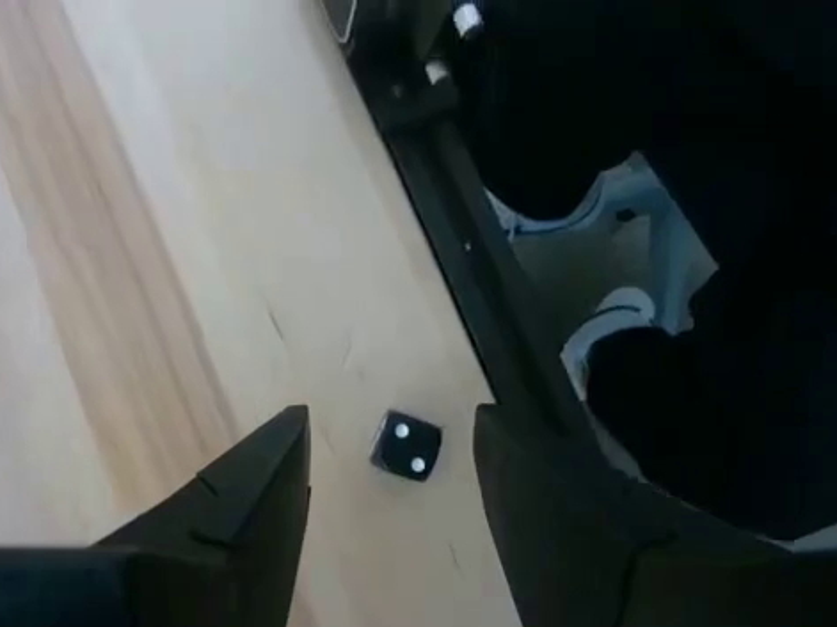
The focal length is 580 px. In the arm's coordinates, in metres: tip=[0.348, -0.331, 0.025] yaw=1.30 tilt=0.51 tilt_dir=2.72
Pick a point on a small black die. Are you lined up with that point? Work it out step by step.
Small black die: pixel (406, 446)
Where the gripper would land: (377, 424)
Gap right in the picture ≈ 0.007 m
Gap up in the picture ≈ -0.005 m
Picture right, in the arm's axes = (cos(yaw), sin(yaw)) = (cos(1.30), sin(1.30)) = (0.267, 0.964)
Picture up, in the arm's axes = (-sin(yaw), cos(yaw)) = (-0.964, 0.267)
Move = gap right * picture right + gap up * picture up = 0.007 * (0.267, 0.964) + (-0.005) * (-0.964, 0.267) = (0.007, 0.005) m
New position = tip + move = (0.348, -0.331) + (0.007, 0.005) = (0.355, -0.326) m
Distance to move = sqrt(0.007^2 + 0.005^2) = 0.009 m
Lined up (within 0.02 m)? 0.009 < 0.02, so yes
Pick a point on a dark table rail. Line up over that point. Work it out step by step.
Dark table rail: pixel (455, 233)
Where the gripper would land: (377, 424)
Gap right in the picture ≈ 0.022 m
Gap up in the picture ≈ 0.049 m
Picture right, in the arm's axes = (cos(yaw), sin(yaw)) = (cos(1.30), sin(1.30)) = (0.267, 0.964)
Picture up, in the arm's axes = (-sin(yaw), cos(yaw)) = (-0.964, 0.267)
Move = gap right * picture right + gap up * picture up = 0.022 * (0.267, 0.964) + 0.049 * (-0.964, 0.267) = (-0.041, 0.034) m
New position = tip + move = (0.348, -0.331) + (-0.041, 0.034) = (0.307, -0.297) m
Distance to move = sqrt((-0.041)^2 + 0.034^2) = 0.053 m
Lined up before the move (within 0.02 m)? 0.053 >= 0.02, so no
